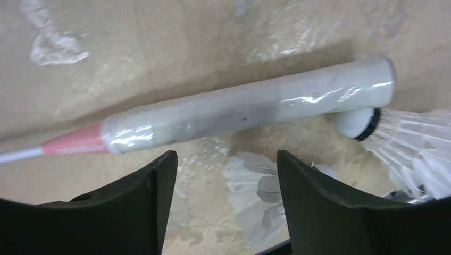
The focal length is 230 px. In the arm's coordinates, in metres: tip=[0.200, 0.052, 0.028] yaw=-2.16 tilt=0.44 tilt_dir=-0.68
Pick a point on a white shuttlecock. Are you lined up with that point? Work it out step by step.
White shuttlecock: pixel (406, 136)
Spot straight below the gripper: (226, 136)
Offset right in the image ~ 0.108 m
Offset up in the image ~ 0.016 m
Image right, in the arm's axes = (cos(yaw), sin(yaw)) = (cos(-2.16), sin(-2.16)) = (-0.556, -0.831)
Image up, in the arm's axes = (-sin(yaw), cos(yaw)) = (0.831, -0.556)
Move = offset right * image right + offset up * image up = 0.108 * (-0.556, -0.831) + 0.016 * (0.831, -0.556) = (-0.047, -0.099) m
New position = tip + move = (0.200, 0.052) + (-0.047, -0.099) = (0.153, -0.047) m
Distance to move = sqrt((-0.047)**2 + (-0.099)**2) = 0.110 m
Lined up (within 0.02 m)? 0.110 >= 0.02, so no
